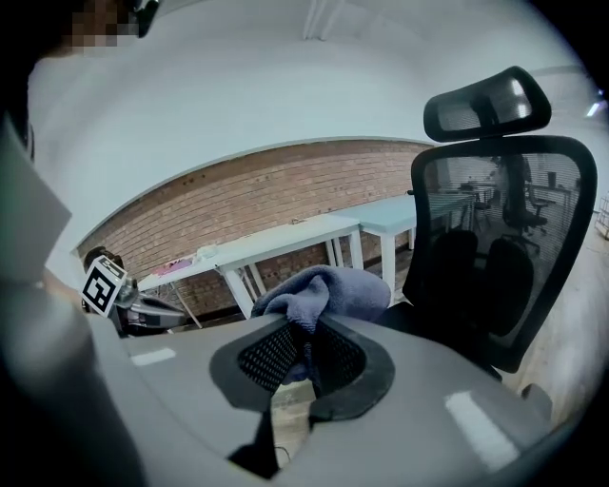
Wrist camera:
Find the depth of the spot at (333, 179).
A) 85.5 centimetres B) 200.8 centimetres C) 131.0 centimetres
C
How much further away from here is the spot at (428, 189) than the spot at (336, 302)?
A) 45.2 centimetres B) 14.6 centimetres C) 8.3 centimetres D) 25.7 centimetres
D
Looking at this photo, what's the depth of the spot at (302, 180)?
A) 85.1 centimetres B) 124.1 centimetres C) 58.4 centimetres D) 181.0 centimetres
B
